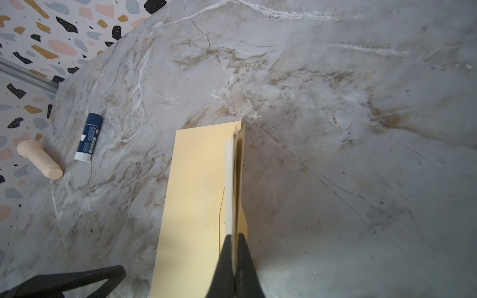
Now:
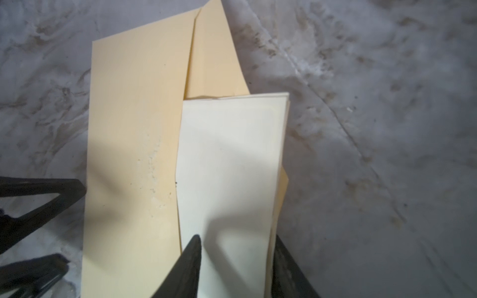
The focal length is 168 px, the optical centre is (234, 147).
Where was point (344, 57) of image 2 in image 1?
[264, 107]
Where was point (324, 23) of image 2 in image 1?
[253, 97]
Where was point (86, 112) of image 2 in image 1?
[150, 171]
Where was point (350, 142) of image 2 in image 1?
[276, 141]
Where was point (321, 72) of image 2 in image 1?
[257, 116]
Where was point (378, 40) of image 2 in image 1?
[275, 97]
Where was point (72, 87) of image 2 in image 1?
[141, 161]
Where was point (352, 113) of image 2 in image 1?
[273, 129]
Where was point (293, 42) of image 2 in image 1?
[243, 108]
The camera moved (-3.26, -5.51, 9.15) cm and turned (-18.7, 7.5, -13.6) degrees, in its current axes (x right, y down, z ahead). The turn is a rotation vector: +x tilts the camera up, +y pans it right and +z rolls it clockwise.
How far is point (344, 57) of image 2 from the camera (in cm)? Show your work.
Same point in image 1: (264, 107)
Lens distortion: small, but non-square pixels can throw off triangulation
Depth ≈ 9.2 cm
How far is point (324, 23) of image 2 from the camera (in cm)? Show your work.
Same point in image 1: (253, 97)
Lens distortion: small, but non-square pixels can throw off triangulation
Depth ≈ 9.6 cm
